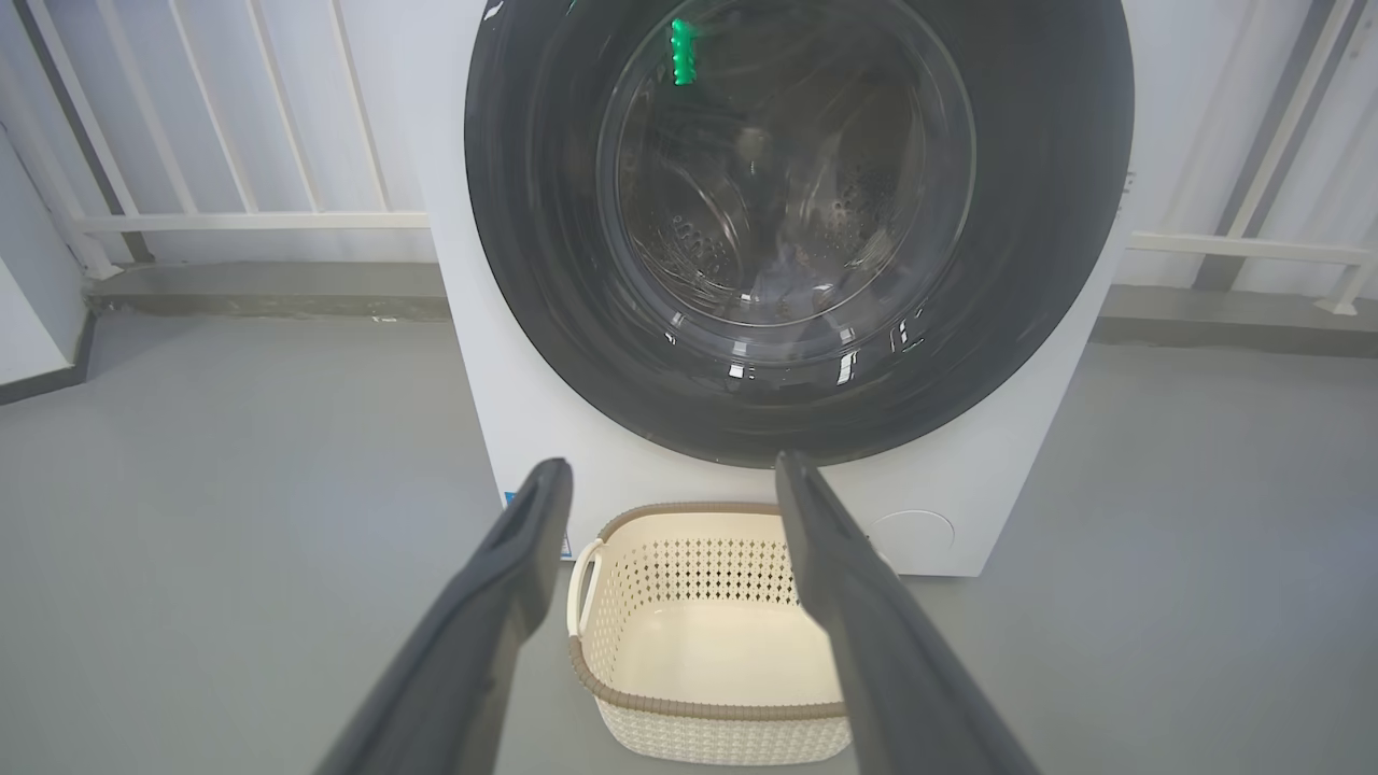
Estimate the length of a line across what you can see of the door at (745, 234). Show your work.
Real span: about 46.0 cm
Edge pixels: (479, 234), (1106, 234)
Span in pixels = 1106 - 479 = 627 px
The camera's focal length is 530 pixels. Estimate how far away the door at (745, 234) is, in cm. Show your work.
Depth = focal length * real span / span in pixels = 530 * 46.0 / 627 = 38.9 cm
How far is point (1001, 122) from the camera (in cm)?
35.4
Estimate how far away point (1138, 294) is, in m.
1.27
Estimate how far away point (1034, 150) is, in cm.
35.2
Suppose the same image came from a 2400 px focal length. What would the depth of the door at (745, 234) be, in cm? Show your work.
Depth = focal length * real span / span in pixels = 2400 * 46.0 / 627 = 176.1 cm
